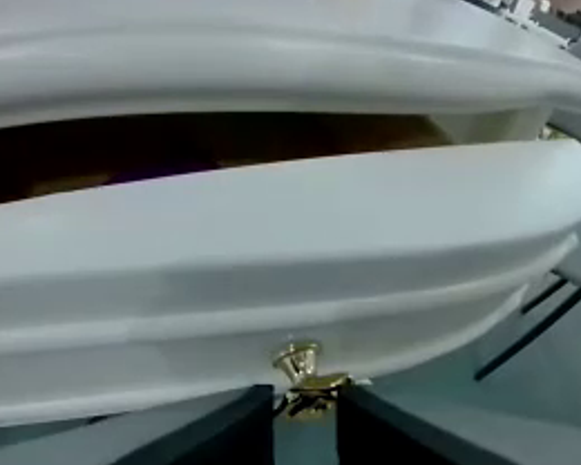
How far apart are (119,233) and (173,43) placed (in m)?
0.06

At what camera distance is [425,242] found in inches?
3.75

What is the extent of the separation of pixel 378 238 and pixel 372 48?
0.218ft

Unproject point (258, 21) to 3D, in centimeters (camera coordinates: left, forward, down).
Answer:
(1.1, 9.5, -6.7)

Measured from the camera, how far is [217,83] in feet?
0.32

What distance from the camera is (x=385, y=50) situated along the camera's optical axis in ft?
0.35

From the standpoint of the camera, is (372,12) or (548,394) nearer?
(372,12)

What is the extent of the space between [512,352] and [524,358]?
253 millimetres

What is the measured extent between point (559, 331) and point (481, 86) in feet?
4.25

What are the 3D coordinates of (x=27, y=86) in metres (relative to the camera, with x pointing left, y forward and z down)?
(0.078, 0.081, -0.043)

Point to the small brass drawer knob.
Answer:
(300, 369)

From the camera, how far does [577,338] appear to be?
3.222ft

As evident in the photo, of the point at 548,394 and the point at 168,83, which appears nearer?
the point at 168,83

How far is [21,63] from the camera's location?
3.02 inches

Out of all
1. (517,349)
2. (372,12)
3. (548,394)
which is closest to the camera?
(372,12)

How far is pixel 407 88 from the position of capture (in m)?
0.12

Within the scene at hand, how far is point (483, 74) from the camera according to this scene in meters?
0.13

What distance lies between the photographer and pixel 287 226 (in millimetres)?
95
